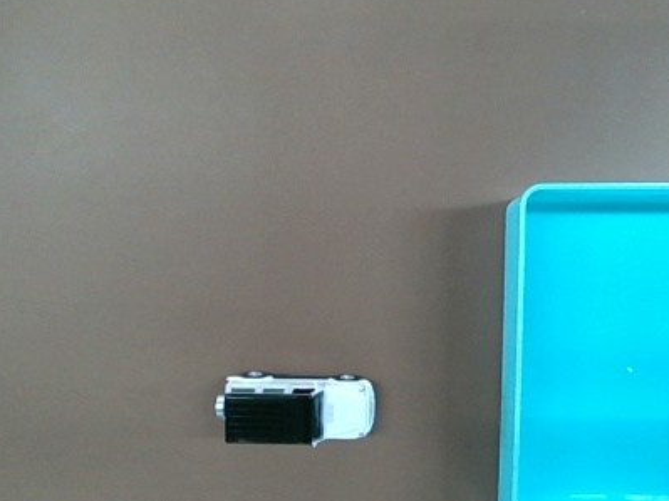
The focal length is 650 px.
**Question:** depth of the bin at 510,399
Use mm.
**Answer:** 491 mm

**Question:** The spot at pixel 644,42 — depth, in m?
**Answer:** 0.528 m

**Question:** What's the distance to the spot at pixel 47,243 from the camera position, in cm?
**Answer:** 57.4 cm

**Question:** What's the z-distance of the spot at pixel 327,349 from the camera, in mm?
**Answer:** 565 mm

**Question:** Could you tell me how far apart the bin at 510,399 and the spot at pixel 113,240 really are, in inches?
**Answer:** 14.1 in

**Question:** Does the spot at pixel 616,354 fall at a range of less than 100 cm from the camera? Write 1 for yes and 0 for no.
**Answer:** 1

